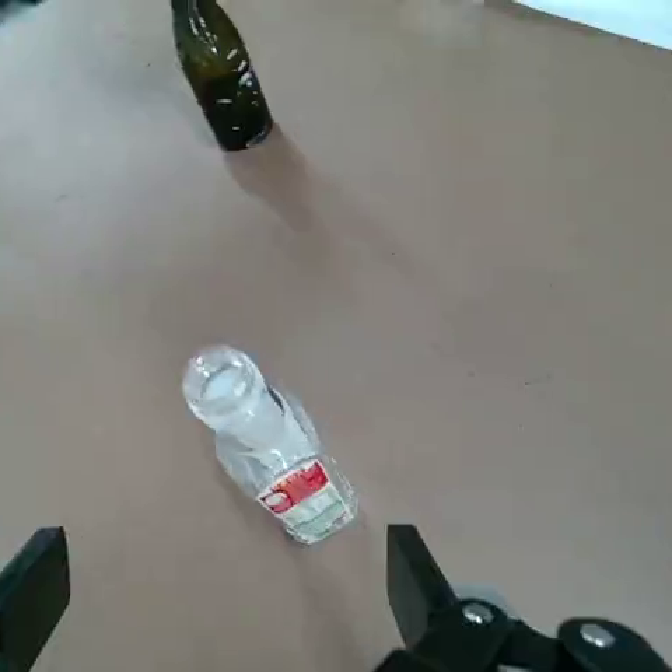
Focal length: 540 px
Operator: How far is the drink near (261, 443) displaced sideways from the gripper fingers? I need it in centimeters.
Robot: right by 0.7 cm
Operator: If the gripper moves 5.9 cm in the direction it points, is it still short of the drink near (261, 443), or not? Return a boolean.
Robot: true
